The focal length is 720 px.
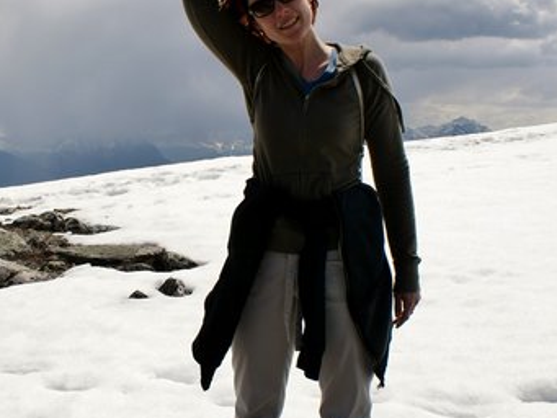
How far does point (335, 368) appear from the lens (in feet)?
13.7

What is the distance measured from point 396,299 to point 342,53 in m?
1.54

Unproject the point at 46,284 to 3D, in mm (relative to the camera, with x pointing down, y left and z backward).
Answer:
(1267, 3866, -11480)

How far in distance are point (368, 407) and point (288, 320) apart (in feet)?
2.27

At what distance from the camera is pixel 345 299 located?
415 centimetres

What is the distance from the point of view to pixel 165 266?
12.8 m

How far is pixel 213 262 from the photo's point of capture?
42.1ft

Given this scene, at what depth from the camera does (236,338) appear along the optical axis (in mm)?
4213

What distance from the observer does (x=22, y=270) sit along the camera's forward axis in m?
12.1

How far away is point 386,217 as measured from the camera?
177 inches

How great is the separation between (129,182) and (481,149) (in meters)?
15.6

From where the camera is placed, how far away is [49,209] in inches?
790

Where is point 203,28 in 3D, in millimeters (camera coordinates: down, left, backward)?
(-1076, 458, -4301)

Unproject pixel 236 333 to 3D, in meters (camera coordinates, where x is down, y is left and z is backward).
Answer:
(0.74, 0.26, -4.20)

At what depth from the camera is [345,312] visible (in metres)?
4.14

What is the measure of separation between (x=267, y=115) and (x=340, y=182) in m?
0.56
